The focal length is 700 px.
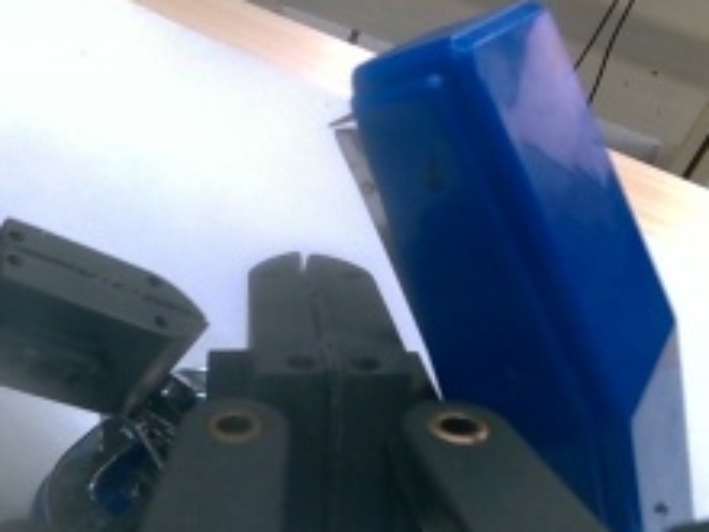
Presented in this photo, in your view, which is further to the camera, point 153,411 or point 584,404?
point 153,411

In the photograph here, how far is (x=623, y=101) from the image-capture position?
1.317 m

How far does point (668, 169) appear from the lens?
53.00 inches

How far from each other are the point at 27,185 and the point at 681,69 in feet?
4.107

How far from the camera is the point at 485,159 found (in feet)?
0.246

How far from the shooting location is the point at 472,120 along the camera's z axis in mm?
74

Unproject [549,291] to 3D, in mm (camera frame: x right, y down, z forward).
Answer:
(20, 3, 76)

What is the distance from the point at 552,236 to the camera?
0.076 metres

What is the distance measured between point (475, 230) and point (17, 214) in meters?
0.176

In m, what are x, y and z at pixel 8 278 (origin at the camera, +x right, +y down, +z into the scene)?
(-0.053, 0.002, 0.101)

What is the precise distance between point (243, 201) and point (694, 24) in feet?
3.892

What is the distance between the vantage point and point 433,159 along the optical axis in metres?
0.076

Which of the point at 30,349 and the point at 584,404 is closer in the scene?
the point at 584,404

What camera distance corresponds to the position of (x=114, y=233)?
0.210 m

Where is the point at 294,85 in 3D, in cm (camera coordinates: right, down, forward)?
(-2.7, -7.9, 30.7)

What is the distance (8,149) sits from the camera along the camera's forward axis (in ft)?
0.757

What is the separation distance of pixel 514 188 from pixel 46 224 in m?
0.172

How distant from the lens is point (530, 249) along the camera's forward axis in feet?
0.248

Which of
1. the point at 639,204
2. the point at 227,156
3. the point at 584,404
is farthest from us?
the point at 639,204

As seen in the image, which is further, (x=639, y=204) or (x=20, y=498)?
(x=639, y=204)

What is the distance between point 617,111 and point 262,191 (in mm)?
1218

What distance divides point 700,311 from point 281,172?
0.144 meters

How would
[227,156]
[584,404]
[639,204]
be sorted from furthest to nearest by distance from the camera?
[639,204] > [227,156] > [584,404]
